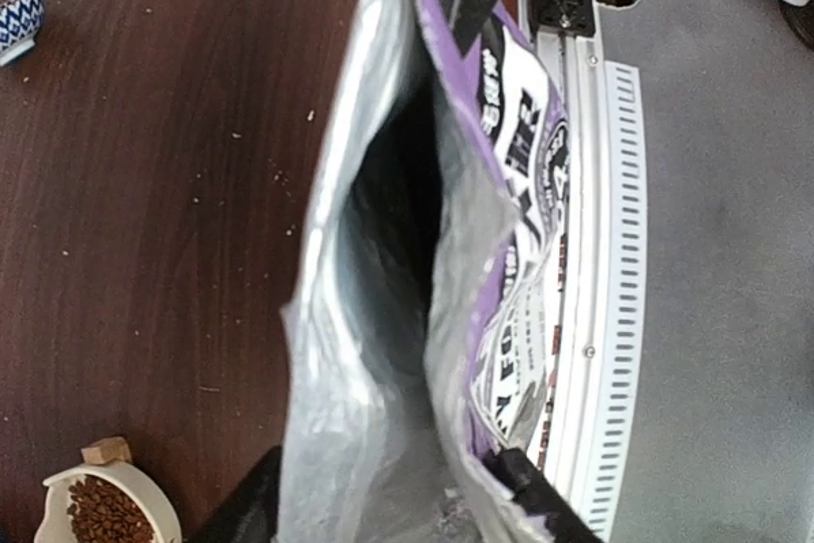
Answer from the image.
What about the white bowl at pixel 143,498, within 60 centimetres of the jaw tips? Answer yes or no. yes
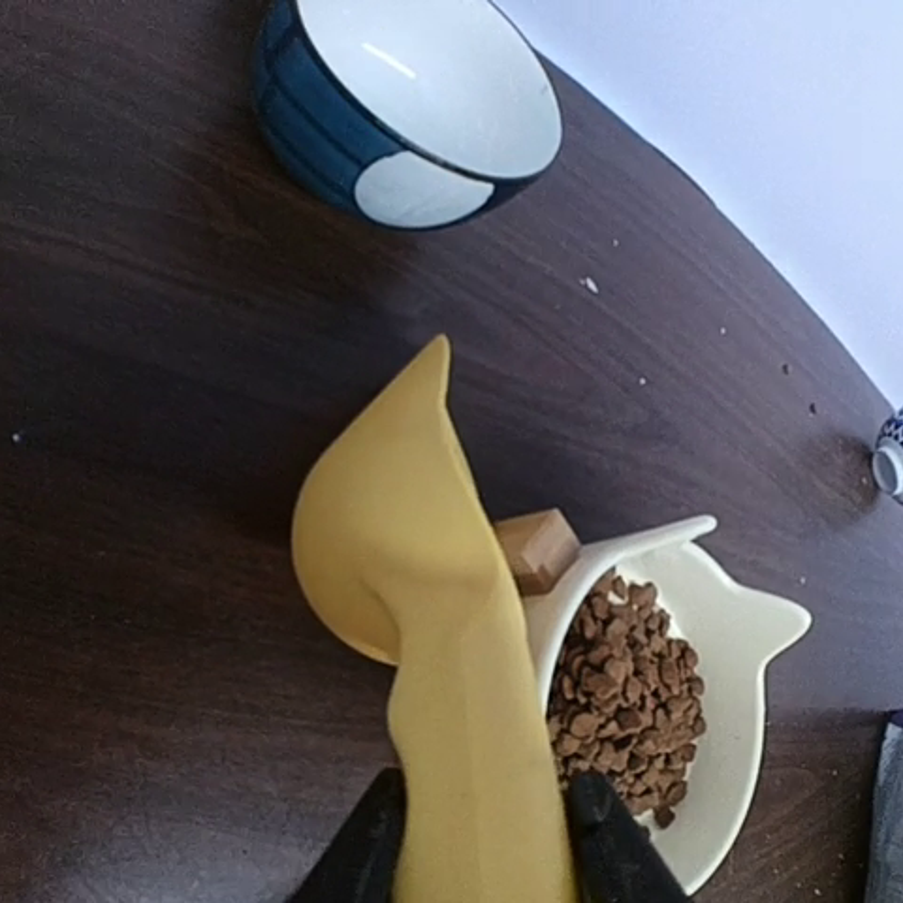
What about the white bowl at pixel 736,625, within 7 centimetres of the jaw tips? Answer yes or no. no
